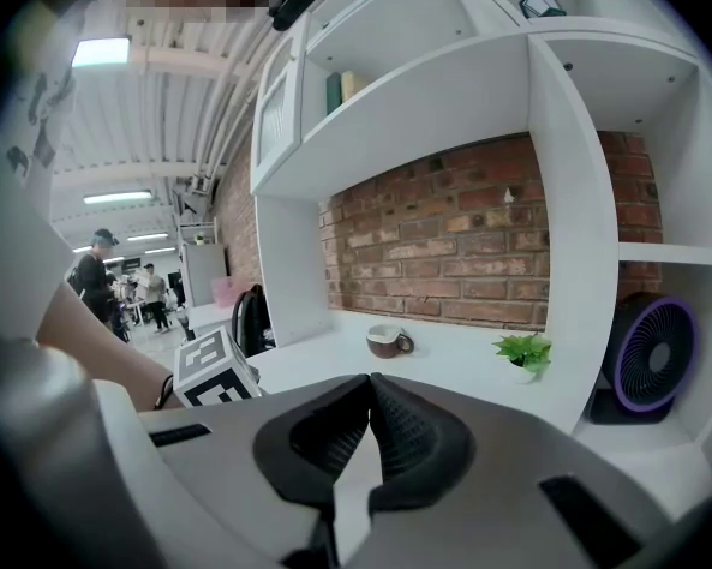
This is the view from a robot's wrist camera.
Q1. what's the real distance the spot at pixel (366, 123) to the spot at pixel (525, 198)
A1. The distance is about 0.406m.

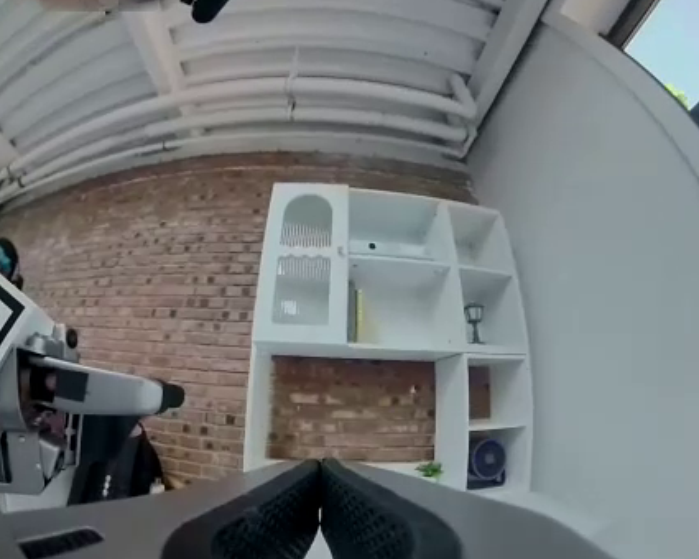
Q2. what's the real distance the spot at pixel (545, 342) to the spot at pixel (198, 372)
A2. The distance is about 1.515m.

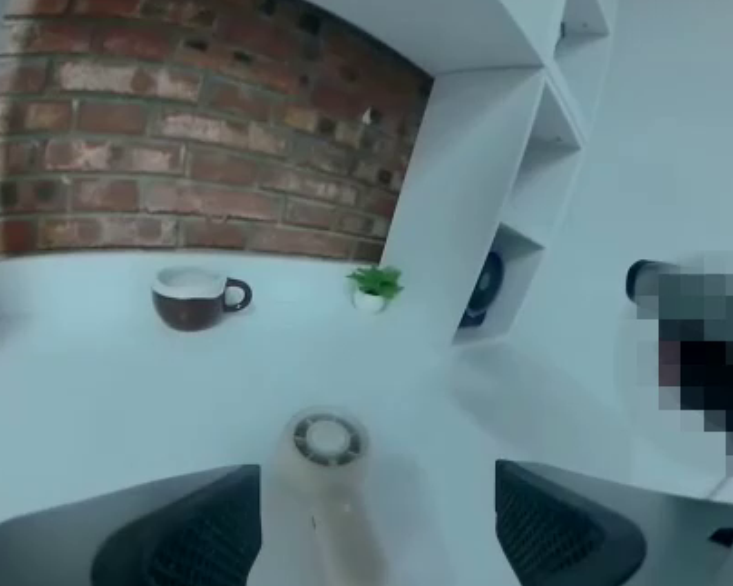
Q3. what's the real distance the spot at pixel (559, 153) to the spot at pixel (632, 419)
A3. The distance is about 0.673m.

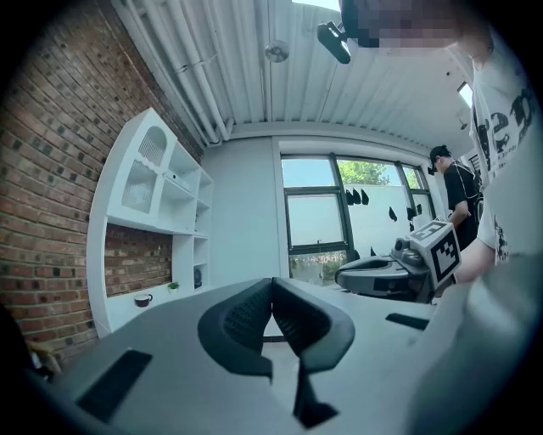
Q4. what's the real distance the spot at pixel (191, 261) to the spot at pixel (232, 212)
A4. The distance is about 0.693m.

